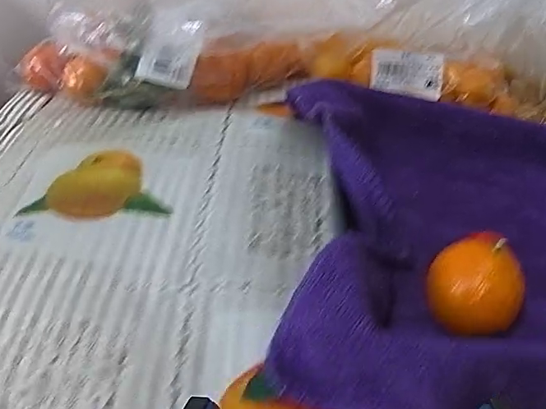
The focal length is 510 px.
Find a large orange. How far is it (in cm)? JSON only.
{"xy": [474, 280], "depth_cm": 19.9}
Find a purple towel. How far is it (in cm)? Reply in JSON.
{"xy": [423, 176], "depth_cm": 30.7}
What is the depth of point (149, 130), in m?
0.300
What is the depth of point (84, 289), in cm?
20.2
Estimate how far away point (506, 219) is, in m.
0.292
